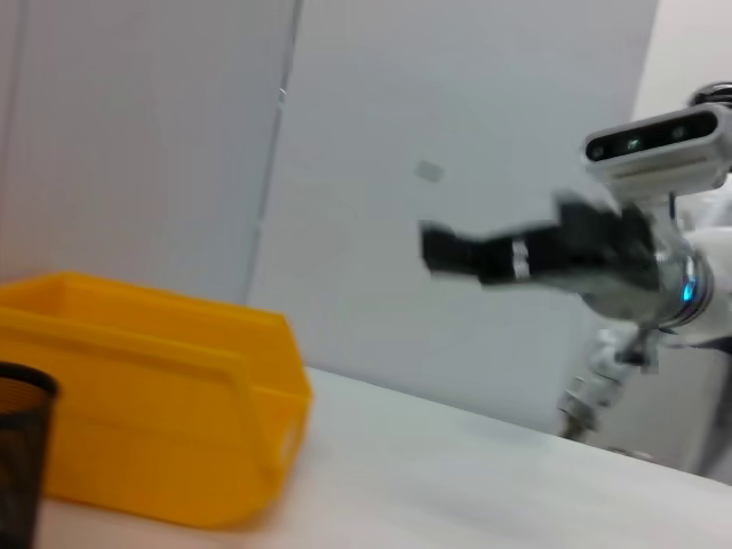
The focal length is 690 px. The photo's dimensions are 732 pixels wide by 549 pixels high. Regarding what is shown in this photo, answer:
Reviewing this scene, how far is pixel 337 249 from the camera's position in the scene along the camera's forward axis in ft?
2.773

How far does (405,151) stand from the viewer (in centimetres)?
81.3

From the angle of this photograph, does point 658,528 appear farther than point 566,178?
No

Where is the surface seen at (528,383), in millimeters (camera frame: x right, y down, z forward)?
(196, 122, 803)

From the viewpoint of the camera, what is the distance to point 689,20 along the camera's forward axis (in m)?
2.292

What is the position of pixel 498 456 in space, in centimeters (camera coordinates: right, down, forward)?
(13.5, 17.4, 67.8)

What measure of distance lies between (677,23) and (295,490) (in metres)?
2.309

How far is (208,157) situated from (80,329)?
0.347m

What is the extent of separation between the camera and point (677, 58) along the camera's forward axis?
2.317 metres

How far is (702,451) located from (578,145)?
1505 mm

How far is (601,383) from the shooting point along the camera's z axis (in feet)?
6.278

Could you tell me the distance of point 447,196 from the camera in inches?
31.69

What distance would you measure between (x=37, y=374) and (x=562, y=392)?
59.0 centimetres

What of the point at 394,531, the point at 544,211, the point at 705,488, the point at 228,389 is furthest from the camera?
the point at 544,211

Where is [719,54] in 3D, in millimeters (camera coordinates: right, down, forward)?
(1173, -725, 2280)

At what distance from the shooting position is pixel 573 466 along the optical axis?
2.264ft

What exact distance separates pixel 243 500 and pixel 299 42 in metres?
0.581

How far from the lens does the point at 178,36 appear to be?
0.635 metres

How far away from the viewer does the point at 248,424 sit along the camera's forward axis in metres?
0.423

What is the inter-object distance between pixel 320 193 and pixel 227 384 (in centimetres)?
45.8

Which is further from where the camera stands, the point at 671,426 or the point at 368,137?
the point at 671,426

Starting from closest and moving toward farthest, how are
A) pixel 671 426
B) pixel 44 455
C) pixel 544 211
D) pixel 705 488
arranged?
pixel 44 455 → pixel 705 488 → pixel 544 211 → pixel 671 426

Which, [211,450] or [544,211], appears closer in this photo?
[211,450]
